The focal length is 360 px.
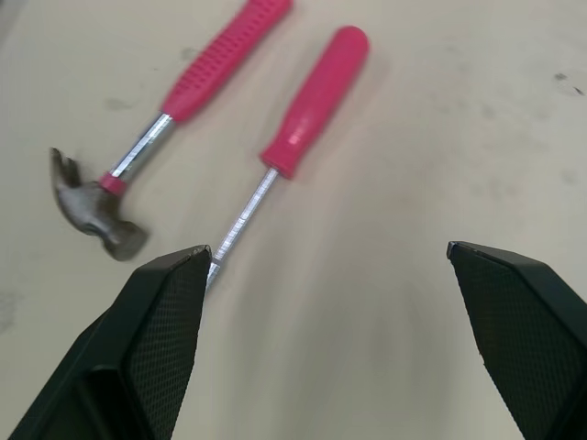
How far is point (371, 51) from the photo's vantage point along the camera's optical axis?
194 millimetres

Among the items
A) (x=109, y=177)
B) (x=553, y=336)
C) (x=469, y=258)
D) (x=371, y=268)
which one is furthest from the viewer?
(x=109, y=177)

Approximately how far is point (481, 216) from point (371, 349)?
0.252ft

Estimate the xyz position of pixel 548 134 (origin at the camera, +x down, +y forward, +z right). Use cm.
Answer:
(-4.1, 17.1, 12.0)

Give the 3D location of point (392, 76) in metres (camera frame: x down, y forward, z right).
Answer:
(-0.075, 0.188, 0.051)

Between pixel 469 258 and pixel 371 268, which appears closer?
pixel 469 258

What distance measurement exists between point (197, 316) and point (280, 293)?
7.6 cm

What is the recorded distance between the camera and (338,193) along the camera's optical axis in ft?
0.573

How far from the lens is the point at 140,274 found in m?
0.072

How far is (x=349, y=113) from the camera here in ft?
0.610

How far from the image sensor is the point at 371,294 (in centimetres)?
15.7

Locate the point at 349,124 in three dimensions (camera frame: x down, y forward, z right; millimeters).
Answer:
(-49, 184, 28)

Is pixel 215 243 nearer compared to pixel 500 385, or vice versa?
pixel 500 385

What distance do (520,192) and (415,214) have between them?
0.160 feet

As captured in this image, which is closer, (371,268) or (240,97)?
(371,268)

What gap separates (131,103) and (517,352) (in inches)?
8.53

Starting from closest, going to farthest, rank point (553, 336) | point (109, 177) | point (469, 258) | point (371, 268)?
point (553, 336), point (469, 258), point (371, 268), point (109, 177)

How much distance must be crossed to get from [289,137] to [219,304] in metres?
0.084

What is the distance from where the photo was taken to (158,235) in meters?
0.182

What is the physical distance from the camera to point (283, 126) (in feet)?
0.569

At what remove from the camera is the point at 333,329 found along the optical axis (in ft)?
0.512

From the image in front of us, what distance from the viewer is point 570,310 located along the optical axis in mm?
63
